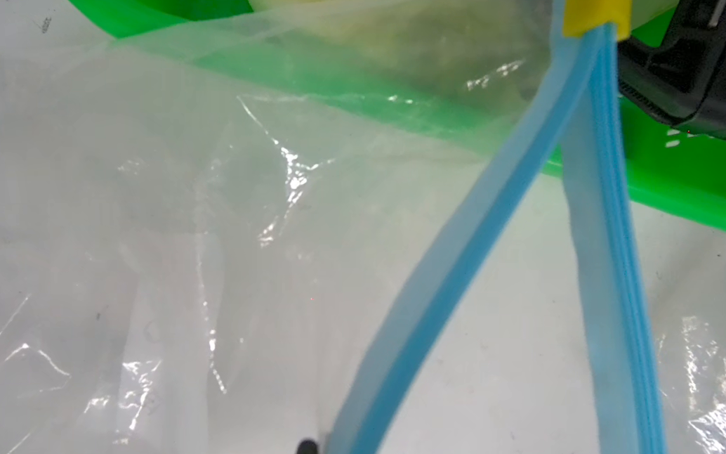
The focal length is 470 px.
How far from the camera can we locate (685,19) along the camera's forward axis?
0.145m

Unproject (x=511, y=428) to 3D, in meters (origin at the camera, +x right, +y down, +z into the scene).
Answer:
(0.080, 0.103, 0.282)

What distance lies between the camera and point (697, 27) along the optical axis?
0.471 feet

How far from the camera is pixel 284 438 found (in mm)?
253

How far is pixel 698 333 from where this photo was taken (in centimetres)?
31.3

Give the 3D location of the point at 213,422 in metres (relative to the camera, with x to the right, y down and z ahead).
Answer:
(-0.079, 0.094, 0.245)

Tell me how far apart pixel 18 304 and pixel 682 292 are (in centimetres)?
37.8

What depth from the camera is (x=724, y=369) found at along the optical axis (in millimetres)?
314

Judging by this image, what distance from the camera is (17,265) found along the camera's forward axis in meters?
0.228

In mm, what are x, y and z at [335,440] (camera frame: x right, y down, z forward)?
(-6, 37, 91)

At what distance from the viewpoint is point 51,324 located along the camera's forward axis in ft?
0.751

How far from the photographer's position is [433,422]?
0.893ft

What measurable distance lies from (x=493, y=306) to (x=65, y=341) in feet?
0.763

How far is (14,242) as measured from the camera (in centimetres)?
22.9
